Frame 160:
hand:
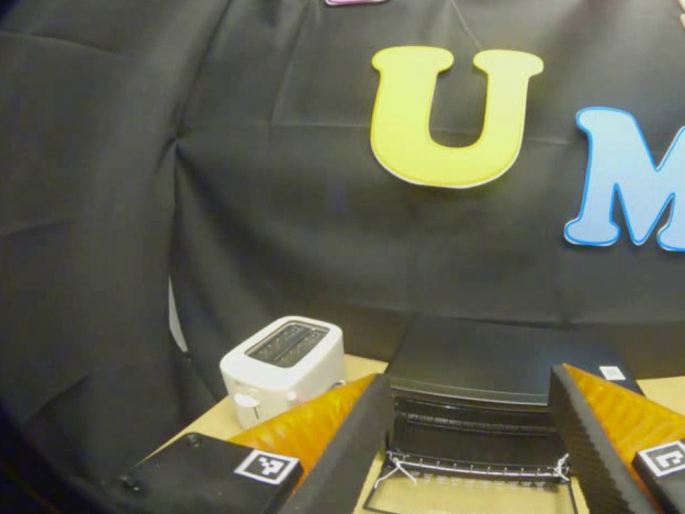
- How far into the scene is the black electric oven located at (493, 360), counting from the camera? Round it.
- 43 centimetres
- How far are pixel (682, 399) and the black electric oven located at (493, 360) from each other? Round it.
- 52 centimetres
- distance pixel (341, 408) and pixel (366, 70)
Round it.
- 73 centimetres
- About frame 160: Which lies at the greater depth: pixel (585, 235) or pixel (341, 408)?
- pixel (585, 235)
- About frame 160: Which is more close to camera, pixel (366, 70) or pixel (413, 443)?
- pixel (413, 443)
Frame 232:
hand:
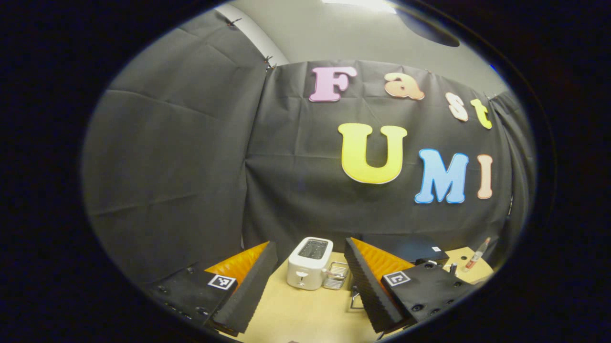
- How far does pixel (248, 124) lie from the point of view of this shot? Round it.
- 75 centimetres
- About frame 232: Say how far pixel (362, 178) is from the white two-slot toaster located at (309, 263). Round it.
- 48 centimetres
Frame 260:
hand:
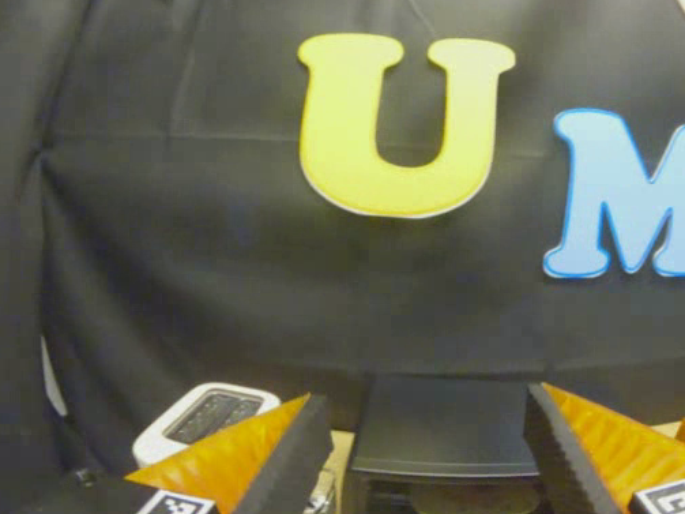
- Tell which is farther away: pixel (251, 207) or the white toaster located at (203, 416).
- pixel (251, 207)
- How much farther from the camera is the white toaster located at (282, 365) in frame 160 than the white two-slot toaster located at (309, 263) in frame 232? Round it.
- 9 centimetres
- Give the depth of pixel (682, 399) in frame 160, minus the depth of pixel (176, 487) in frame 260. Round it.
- 33 centimetres
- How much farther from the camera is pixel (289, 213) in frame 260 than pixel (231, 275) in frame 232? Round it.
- 61 centimetres
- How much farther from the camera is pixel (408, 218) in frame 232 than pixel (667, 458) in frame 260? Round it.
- 54 centimetres
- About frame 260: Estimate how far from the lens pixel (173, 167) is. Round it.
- 69 centimetres
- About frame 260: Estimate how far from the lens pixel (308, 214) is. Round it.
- 68 centimetres
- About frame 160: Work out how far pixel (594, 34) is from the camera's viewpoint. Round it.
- 44 centimetres
